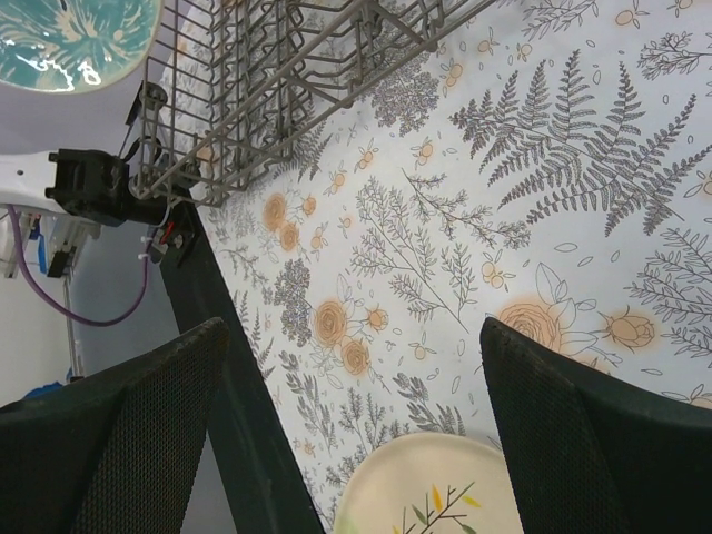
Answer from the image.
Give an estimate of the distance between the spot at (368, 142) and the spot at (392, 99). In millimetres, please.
Around 40 mm.
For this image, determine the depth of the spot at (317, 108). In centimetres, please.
The depth is 42.7 cm.
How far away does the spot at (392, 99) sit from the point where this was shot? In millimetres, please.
359 mm or so.
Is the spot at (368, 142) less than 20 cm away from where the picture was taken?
nope
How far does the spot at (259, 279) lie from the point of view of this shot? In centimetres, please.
The spot at (259, 279) sits about 46.3 cm away.
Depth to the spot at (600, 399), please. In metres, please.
The spot at (600, 399) sits about 0.079 m away.
